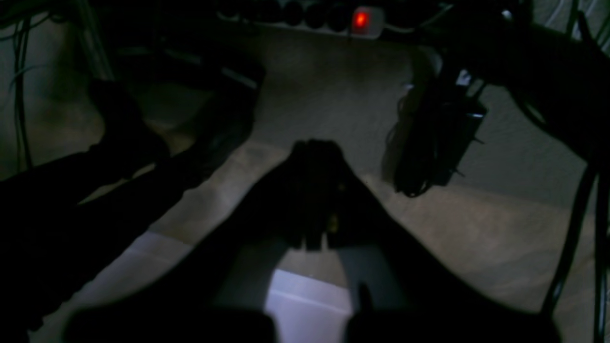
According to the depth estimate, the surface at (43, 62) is 0.687 metres from the camera.
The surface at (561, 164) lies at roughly 0.646 metres from the camera.
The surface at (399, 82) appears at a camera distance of 0.607 metres.
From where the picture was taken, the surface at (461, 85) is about 0.508 metres away.
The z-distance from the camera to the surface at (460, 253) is 0.854 metres.
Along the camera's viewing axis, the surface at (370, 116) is 0.666 metres out.
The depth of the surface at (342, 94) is 0.649 metres.
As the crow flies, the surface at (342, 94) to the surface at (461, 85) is 0.261 metres.
